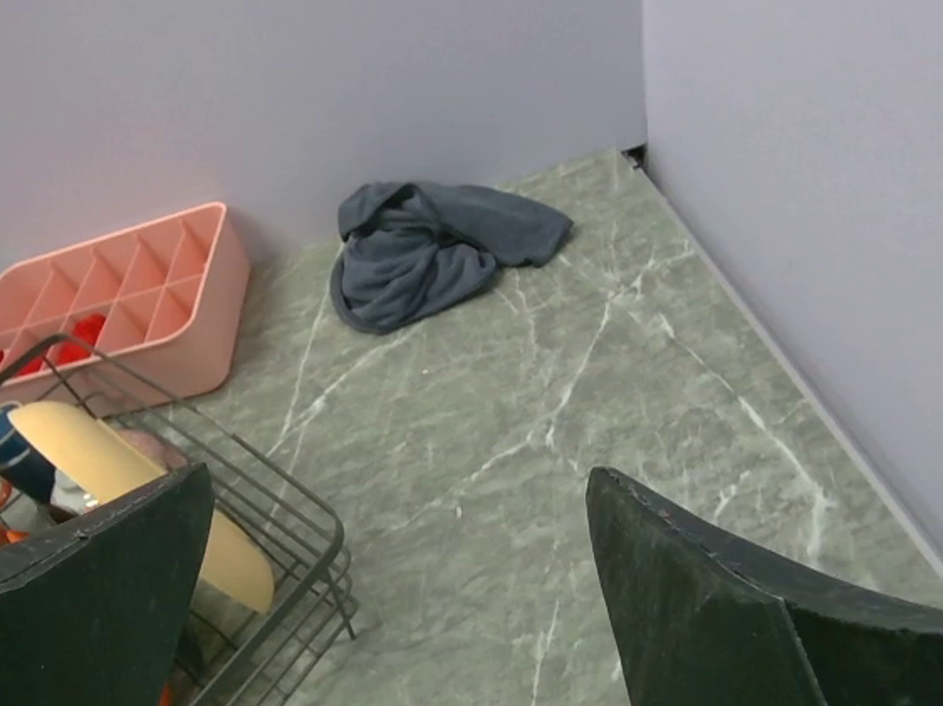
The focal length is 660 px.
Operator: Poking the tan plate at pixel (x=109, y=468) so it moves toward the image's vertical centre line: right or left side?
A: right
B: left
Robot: B
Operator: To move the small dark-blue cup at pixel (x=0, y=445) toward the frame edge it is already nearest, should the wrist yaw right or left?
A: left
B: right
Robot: B
